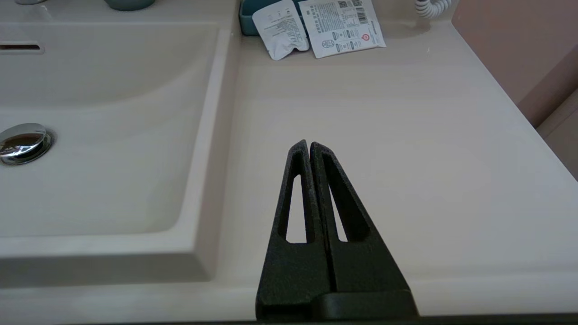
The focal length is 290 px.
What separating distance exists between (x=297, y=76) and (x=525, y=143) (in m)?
0.297

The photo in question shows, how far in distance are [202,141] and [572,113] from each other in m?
0.882

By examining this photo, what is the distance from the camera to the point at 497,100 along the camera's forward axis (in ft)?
1.252

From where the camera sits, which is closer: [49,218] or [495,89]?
[49,218]

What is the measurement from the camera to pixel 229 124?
1.128 ft

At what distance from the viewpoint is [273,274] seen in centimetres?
7.3

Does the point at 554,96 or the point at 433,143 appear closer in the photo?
the point at 433,143

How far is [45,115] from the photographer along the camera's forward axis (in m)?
0.442

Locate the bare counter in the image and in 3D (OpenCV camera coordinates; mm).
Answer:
[384, 136], at (113, -34, 344)

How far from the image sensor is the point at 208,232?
9.55 inches

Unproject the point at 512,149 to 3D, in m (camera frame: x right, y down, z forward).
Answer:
(0.260, -0.018, 0.331)

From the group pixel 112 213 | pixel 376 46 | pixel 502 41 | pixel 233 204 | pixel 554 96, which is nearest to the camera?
pixel 233 204

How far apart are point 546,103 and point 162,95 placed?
0.899 metres

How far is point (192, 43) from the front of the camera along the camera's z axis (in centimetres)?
40.6

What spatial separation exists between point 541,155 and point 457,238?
167 mm

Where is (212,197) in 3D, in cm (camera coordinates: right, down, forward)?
(-6.9, 3.0, 26.1)

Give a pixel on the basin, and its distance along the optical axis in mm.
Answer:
(90, 180), 365 mm

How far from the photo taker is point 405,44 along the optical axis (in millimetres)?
463

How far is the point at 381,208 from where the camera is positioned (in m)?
0.285
